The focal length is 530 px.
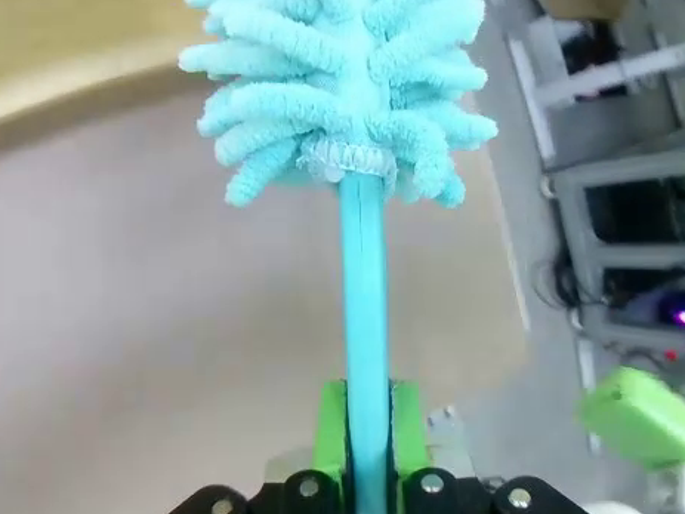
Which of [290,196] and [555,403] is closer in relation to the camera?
[290,196]

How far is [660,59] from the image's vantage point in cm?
131.3

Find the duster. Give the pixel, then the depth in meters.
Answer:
(338, 48), 0.120 meters

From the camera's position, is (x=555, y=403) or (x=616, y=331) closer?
(x=616, y=331)

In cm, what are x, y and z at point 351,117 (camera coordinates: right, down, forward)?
(0.2, -3.2, 12.1)

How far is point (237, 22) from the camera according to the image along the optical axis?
0.391 feet

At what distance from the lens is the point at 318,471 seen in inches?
4.17

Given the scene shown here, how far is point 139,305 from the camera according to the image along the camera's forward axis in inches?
18.77

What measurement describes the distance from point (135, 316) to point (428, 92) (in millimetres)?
418

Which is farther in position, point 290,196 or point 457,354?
point 457,354

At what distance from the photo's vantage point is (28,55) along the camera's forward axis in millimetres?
294

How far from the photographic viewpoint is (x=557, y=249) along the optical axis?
1.851m

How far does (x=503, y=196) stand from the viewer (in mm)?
1762

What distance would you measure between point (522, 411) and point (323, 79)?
190.0cm

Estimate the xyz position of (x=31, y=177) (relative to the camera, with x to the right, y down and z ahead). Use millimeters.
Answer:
(-288, -78, 436)

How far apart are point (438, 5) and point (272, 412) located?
0.470 metres

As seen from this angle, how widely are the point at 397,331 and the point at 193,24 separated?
38.1cm

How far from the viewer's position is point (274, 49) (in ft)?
0.400
